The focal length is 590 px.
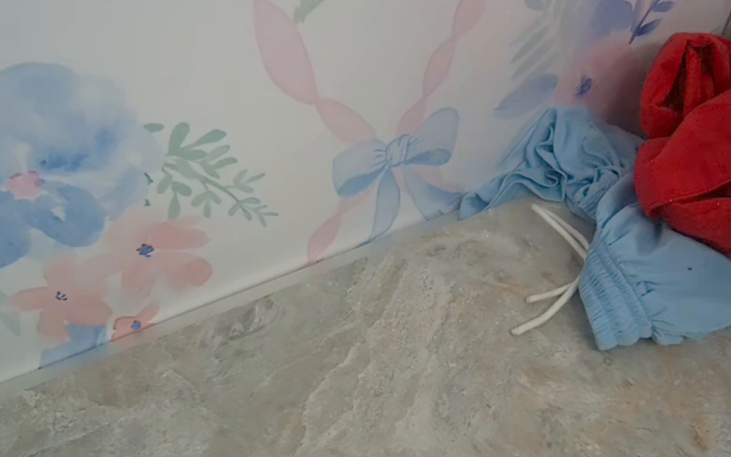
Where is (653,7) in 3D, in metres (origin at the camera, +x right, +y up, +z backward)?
(0.329, 0.234, -0.649)

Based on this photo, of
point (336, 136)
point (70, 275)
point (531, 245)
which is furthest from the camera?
point (531, 245)

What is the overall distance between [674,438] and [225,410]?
337 millimetres

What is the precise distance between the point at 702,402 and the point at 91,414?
0.47 meters

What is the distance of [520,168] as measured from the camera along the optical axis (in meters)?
0.66

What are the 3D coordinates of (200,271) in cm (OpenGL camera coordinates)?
(-14.1, -3.5, -52.5)

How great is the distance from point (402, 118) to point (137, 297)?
0.27 meters

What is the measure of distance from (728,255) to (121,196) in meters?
0.50

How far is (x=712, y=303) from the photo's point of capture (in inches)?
18.92

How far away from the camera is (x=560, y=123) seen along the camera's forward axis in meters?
0.65

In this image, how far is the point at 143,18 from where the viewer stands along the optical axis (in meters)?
0.40

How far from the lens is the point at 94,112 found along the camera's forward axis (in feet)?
1.35

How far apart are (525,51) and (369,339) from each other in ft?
1.02

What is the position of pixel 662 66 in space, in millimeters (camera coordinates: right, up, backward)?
(314, 159, -602)

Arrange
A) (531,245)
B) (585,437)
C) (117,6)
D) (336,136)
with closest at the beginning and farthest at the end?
1. (117,6)
2. (585,437)
3. (336,136)
4. (531,245)

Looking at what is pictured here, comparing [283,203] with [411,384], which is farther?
[283,203]

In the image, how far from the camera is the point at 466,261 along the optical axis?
568 millimetres

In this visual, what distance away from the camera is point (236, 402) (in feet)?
1.49

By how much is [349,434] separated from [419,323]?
0.12 meters

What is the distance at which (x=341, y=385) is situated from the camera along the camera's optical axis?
0.46 metres

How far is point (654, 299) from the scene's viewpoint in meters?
0.47

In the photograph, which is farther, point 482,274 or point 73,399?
point 482,274
